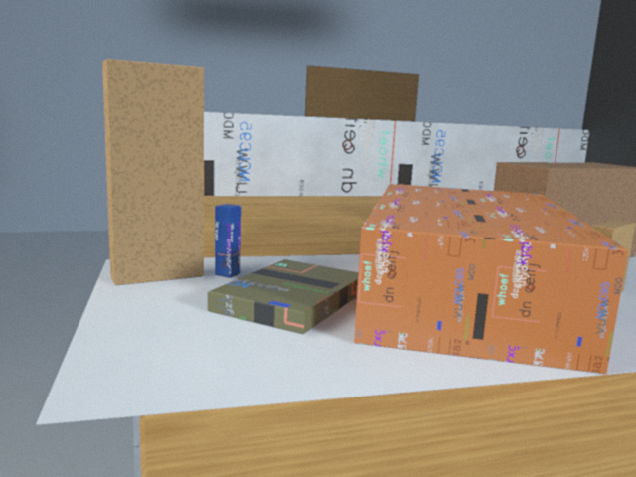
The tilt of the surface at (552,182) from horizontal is 89 degrees.
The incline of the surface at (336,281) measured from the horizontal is 0 degrees.
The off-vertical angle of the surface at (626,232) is 0 degrees.
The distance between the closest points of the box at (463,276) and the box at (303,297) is 0.4 cm.
